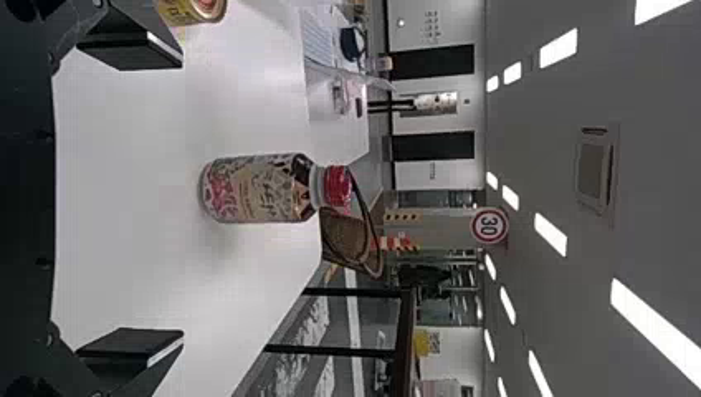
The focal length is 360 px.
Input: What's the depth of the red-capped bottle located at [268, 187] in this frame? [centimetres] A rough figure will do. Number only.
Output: 31
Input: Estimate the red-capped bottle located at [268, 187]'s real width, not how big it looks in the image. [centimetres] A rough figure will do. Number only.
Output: 6
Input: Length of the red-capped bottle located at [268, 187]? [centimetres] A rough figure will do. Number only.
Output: 13
